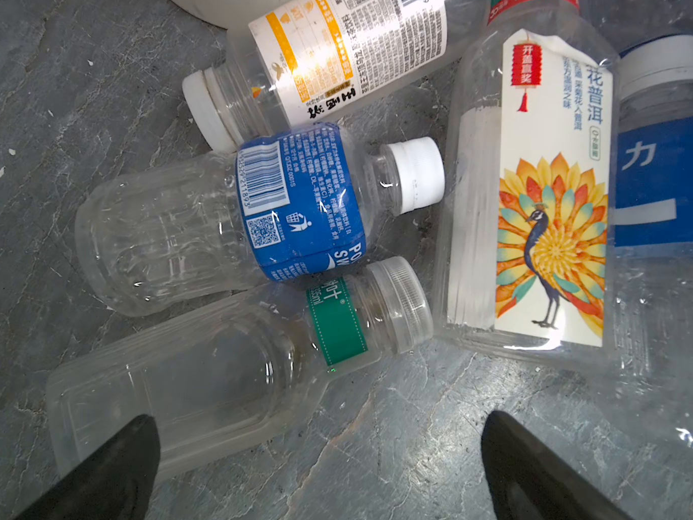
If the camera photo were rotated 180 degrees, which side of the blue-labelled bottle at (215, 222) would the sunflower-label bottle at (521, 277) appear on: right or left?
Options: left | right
left
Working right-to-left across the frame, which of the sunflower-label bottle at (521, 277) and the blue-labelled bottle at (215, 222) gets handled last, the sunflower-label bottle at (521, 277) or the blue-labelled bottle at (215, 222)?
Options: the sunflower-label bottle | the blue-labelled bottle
the blue-labelled bottle
